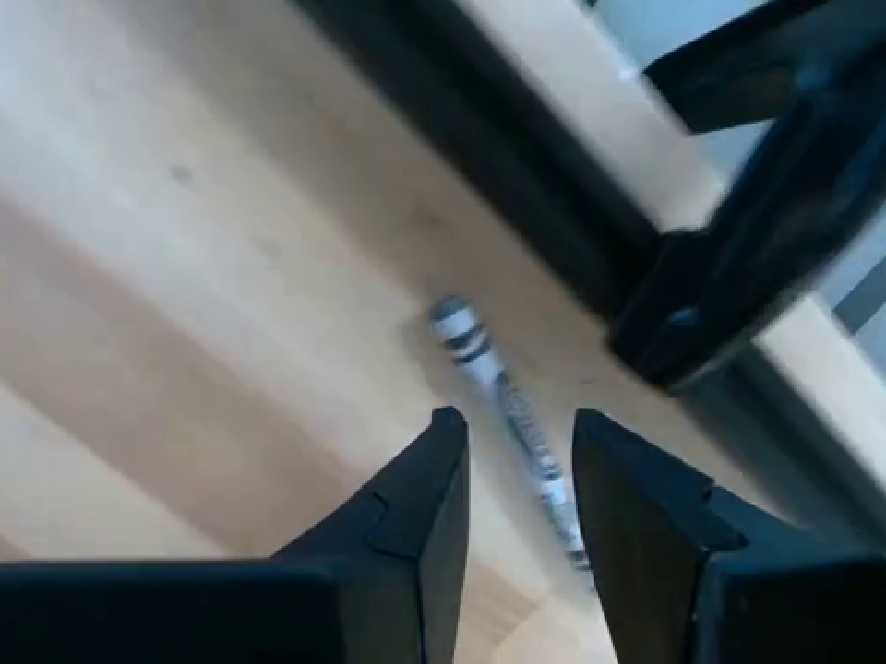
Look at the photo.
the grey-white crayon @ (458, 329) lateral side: left
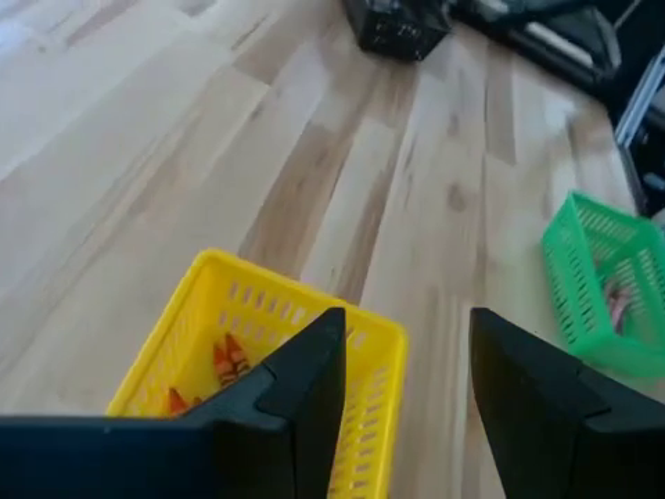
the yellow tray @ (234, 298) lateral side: left
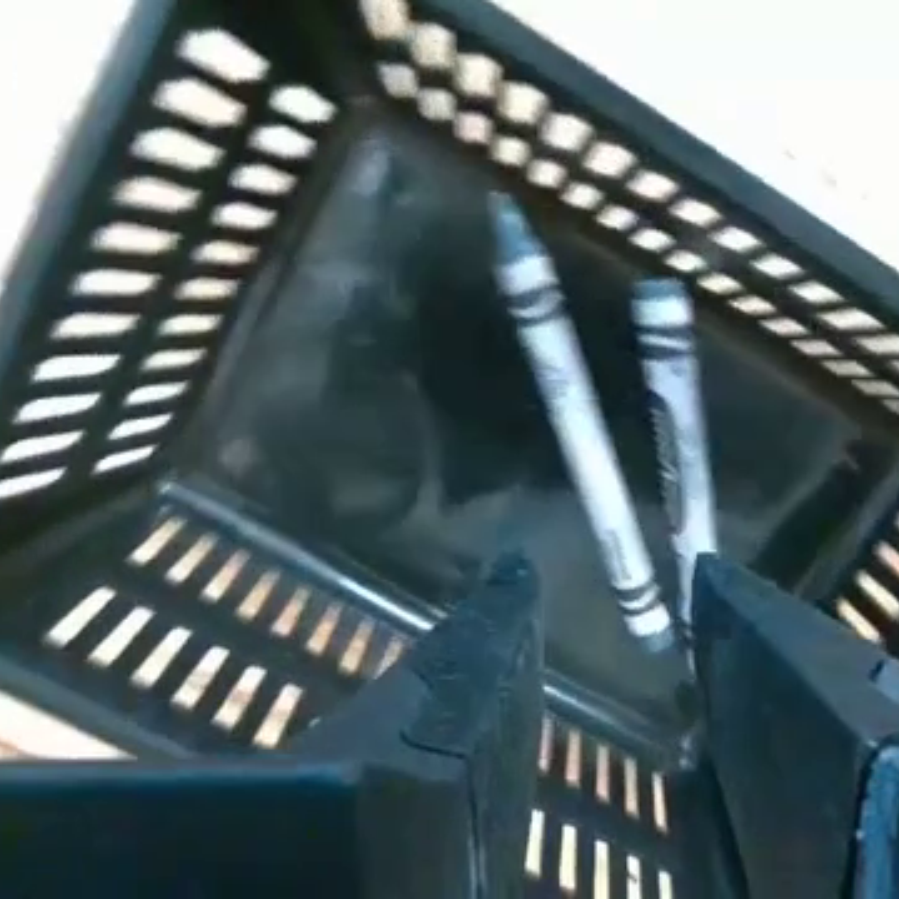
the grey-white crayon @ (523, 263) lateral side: left
